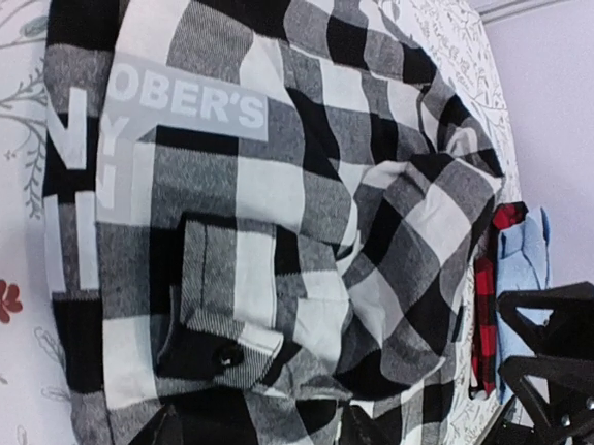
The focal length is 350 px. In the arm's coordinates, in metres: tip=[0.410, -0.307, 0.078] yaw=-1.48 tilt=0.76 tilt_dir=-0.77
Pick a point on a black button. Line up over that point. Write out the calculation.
Black button: at (229, 356)
Spot straight below the gripper: (190, 374)
Offset right in the image ≈ 0.014 m
Offset up in the image ≈ 0.008 m
Image right, in the arm's axes = (cos(yaw), sin(yaw)) = (cos(-1.48), sin(-1.48)) = (0.091, -0.996)
Image up, in the arm's axes = (-sin(yaw), cos(yaw)) = (0.996, 0.091)
Move = offset right × image right + offset up × image up = 0.014 × (0.091, -0.996) + 0.008 × (0.996, 0.091) = (0.009, -0.013) m
New position = tip + move = (0.410, -0.307) + (0.009, -0.013) = (0.419, -0.320) m
Length of the move = √(0.009² + (-0.013)²) = 0.016 m
Already lined up (within 0.02 m)? 0.016 < 0.02, so yes
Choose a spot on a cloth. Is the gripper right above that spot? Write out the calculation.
Cloth: at (278, 260)
Spot straight below the gripper: (190, 374)
Offset right in the image ≈ 0.040 m
Offset up in the image ≈ 0.045 m
Image right, in the arm's axes = (cos(yaw), sin(yaw)) = (cos(-1.48), sin(-1.48)) = (0.091, -0.996)
Image up, in the arm's axes = (-sin(yaw), cos(yaw)) = (0.996, 0.091)
Move = offset right × image right + offset up × image up = 0.040 × (0.091, -0.996) + 0.045 × (0.996, 0.091) = (0.048, -0.036) m
New position = tip + move = (0.410, -0.307) + (0.048, -0.036) = (0.458, -0.343) m
Length of the move = √(0.048² + (-0.036)²) = 0.060 m
Lined up (within 0.02 m)? 0.060 ≥ 0.02, so no
